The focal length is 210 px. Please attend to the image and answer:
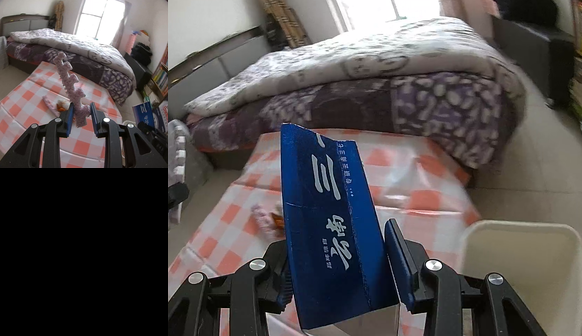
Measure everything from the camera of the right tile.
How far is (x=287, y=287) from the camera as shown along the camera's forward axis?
2.73 inches

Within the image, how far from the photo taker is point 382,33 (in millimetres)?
1115

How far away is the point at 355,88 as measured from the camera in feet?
1.88

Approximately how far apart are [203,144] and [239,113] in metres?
0.50

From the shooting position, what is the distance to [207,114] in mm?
1055

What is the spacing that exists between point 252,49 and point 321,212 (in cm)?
251.4

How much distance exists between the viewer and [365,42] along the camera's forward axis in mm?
989

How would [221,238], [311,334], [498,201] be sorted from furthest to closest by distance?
[498,201] → [221,238] → [311,334]

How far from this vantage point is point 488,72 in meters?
0.45

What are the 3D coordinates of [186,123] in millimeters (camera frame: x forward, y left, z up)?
(1195, 1482, 377)

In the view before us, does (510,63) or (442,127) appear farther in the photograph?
(510,63)

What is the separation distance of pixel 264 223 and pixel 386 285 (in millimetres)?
391

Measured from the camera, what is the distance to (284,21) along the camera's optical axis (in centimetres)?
199.0

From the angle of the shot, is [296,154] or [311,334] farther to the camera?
[296,154]

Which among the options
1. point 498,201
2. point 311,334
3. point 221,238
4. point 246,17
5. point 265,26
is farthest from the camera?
point 265,26

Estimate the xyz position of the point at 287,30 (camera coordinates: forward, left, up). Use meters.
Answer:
(2.049, 0.990, 1.685)

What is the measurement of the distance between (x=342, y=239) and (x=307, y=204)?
2.3 cm

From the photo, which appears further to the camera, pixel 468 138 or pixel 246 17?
pixel 246 17

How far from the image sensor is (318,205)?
0.309 ft

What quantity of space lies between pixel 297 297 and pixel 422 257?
5.3cm

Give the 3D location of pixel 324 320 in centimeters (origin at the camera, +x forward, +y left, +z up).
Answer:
(6.9, 1.8, -6.2)

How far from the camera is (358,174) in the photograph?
0.12 meters

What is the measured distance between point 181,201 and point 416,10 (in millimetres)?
2648
